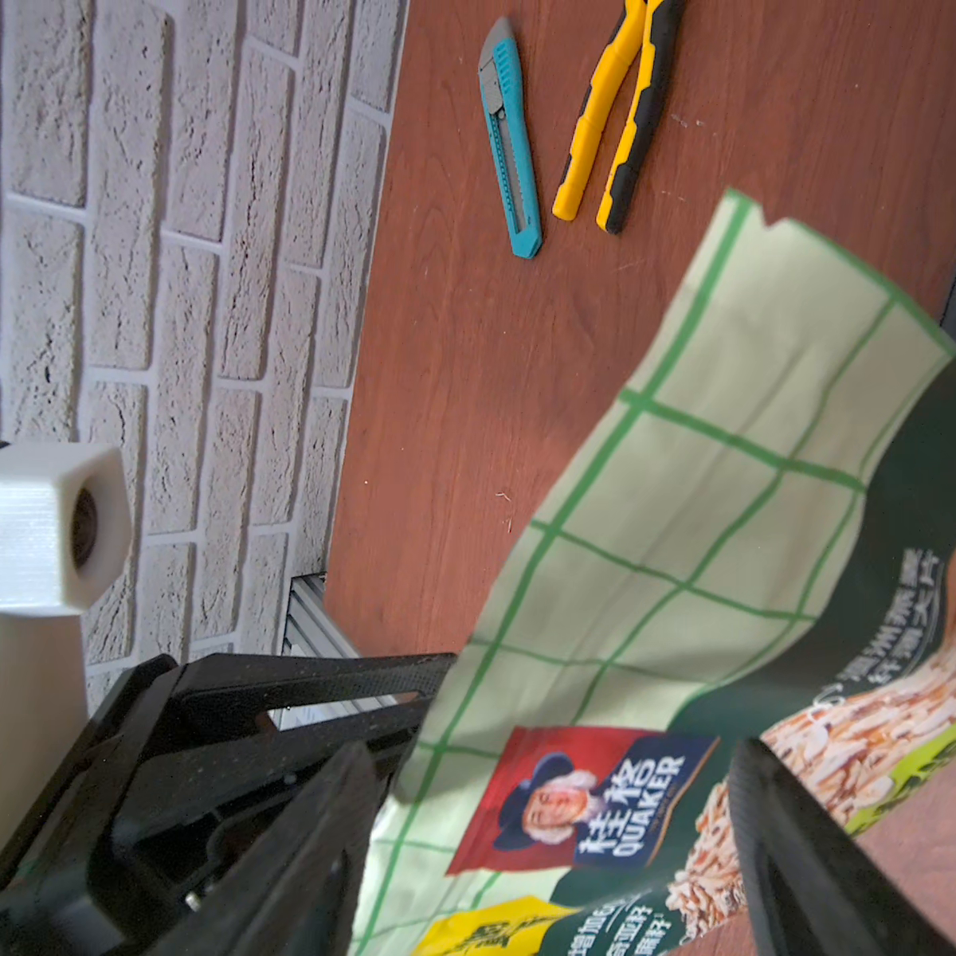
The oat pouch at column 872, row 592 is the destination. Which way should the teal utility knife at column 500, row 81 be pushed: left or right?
right

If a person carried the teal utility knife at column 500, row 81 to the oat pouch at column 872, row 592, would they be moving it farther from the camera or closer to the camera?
closer

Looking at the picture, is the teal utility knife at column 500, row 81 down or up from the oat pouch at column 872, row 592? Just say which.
up

